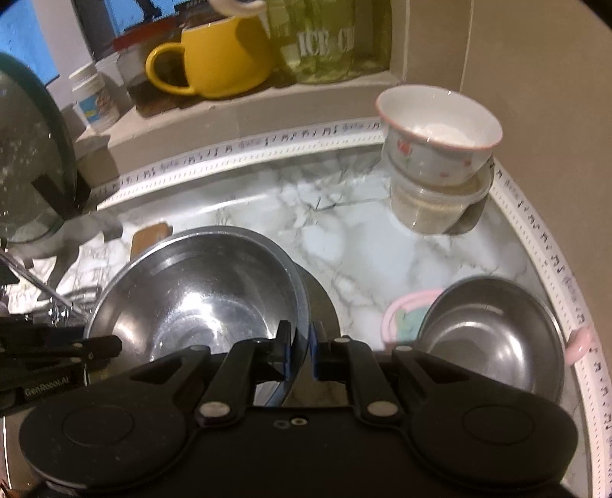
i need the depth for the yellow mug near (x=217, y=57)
approx. 8.1 inches
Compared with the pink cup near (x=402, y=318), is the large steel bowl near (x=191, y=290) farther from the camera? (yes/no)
yes
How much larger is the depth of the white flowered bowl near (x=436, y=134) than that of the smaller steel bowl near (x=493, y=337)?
approx. 2.4 inches
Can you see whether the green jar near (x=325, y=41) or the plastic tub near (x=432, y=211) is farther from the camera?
the plastic tub
